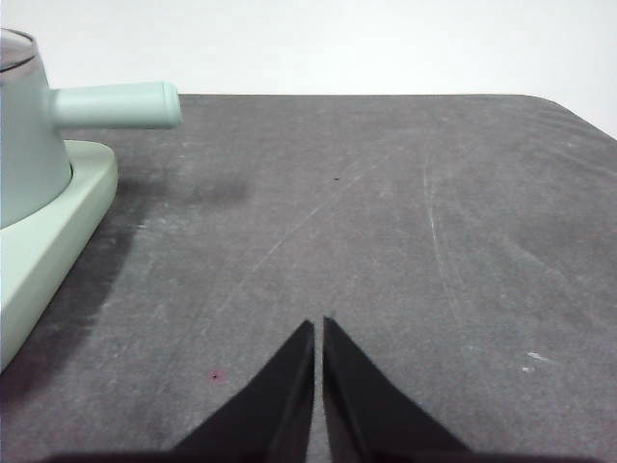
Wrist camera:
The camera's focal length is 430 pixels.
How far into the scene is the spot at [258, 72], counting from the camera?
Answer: 67.5 cm
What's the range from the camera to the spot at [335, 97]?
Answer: 68.9 cm
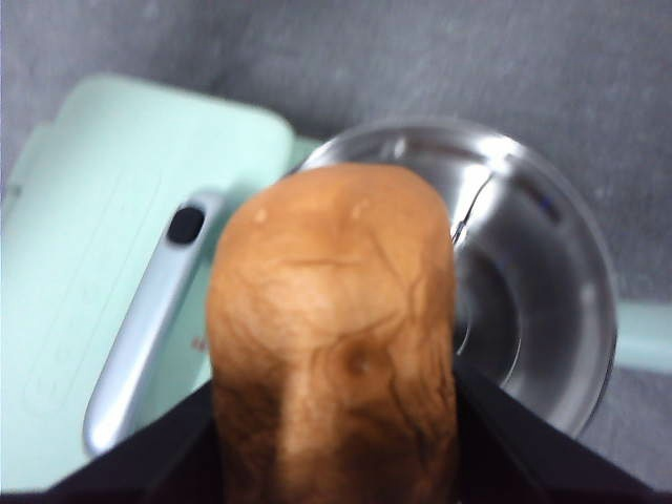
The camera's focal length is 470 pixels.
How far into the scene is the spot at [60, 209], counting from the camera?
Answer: 28.3 cm
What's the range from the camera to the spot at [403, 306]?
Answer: 7.9 cm
